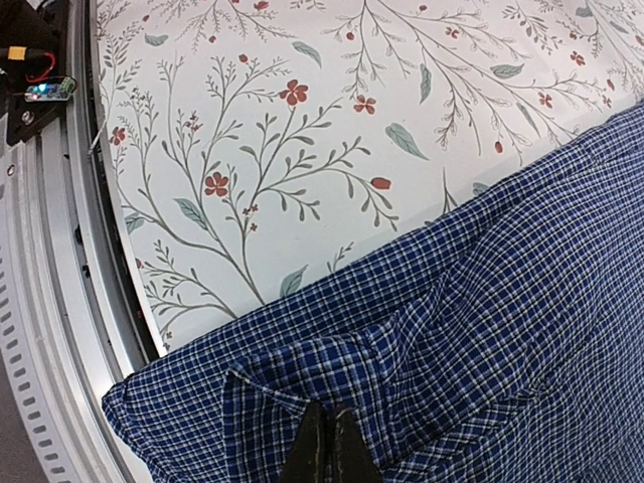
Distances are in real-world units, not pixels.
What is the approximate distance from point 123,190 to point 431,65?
225mm

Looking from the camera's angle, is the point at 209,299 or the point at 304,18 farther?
the point at 304,18

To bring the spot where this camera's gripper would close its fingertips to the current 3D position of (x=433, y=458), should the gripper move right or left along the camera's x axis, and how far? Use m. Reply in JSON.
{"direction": "right", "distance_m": 0.051}

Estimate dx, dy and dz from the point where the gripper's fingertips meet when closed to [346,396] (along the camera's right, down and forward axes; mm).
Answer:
(7, 7, 28)

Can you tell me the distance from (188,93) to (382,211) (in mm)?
154

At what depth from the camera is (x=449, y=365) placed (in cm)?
14.5

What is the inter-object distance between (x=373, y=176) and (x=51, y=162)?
243mm

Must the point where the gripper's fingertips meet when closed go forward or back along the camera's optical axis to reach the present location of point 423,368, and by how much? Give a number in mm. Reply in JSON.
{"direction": "forward", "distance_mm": 57}

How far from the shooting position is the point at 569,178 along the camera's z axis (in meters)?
0.170

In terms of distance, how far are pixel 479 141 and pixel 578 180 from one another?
0.226 feet

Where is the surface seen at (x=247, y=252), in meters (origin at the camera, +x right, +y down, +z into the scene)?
(-0.043, 0.007, 0.187)

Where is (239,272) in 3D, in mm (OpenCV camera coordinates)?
(-46, 18, 185)

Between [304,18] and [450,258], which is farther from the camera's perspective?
[304,18]

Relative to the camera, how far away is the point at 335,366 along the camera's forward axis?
0.392ft

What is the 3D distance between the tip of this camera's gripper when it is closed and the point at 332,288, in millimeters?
81

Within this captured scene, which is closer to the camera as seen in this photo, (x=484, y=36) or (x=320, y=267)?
(x=320, y=267)

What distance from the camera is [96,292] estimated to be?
7.28 inches

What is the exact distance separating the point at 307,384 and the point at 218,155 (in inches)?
5.72

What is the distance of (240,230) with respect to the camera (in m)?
0.190

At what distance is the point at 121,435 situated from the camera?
147 millimetres

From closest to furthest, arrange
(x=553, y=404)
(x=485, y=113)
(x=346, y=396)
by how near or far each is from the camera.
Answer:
(x=346, y=396) < (x=553, y=404) < (x=485, y=113)

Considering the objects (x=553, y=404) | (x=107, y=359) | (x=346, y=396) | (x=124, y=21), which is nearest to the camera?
(x=346, y=396)

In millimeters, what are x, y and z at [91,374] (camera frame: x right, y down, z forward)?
(-149, 87, 173)

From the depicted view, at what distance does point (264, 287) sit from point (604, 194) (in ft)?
0.715

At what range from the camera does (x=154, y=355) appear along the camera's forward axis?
0.594 feet

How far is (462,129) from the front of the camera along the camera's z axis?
0.654 ft

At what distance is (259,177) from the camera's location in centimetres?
19.6
